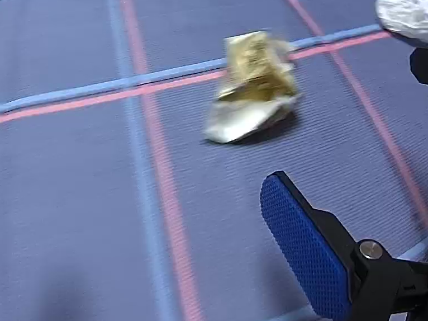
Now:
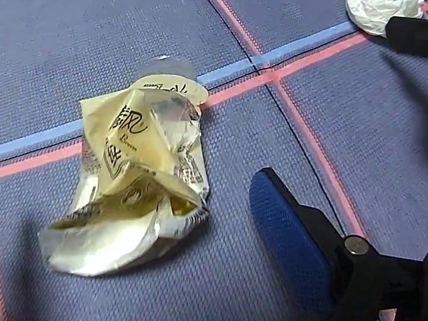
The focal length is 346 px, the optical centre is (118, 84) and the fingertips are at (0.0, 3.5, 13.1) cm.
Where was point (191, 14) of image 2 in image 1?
[278, 9]
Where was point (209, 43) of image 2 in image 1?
[290, 26]
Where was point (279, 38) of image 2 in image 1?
[334, 28]
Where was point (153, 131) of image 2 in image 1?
[272, 53]
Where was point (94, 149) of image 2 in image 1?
[235, 63]
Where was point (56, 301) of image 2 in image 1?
[207, 159]
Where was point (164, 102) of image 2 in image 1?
[274, 44]
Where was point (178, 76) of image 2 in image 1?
[276, 38]
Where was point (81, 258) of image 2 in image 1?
[230, 124]
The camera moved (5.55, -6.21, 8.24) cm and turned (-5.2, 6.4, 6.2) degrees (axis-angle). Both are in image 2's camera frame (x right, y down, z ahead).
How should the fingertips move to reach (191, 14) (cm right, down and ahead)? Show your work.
Same point in image 1: (278, 9)
Lens distortion: too large to triangulate
Depth by eye ≈ 19.3 cm
Right of the camera ≈ 4.2 cm
Down from the camera ≈ -4.0 cm
Offset = (right, down, depth) - fingertips = (4.2, -4.0, 19.3) - (0.0, 3.5, 13.1) = (4.2, -7.5, 6.2) cm
Is that point where the fingertips would close? no
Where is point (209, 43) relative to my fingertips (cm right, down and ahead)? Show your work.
Same point in image 1: (290, 26)
Lens distortion: too large to triangulate
Depth by eye ≈ 17.9 cm
Right of the camera = (x - centre x) × depth / focal length = (209 - 118) × 17.9 / 346 = 4.7 cm
Down from the camera = (y - centre y) × depth / focal length = (43 - 84) × 17.9 / 346 = -2.1 cm
Offset = (right, down, depth) - fingertips = (4.7, -2.1, 17.9) - (0.0, 3.5, 13.1) = (4.7, -5.6, 4.8) cm
Is that point where the fingertips would close? no
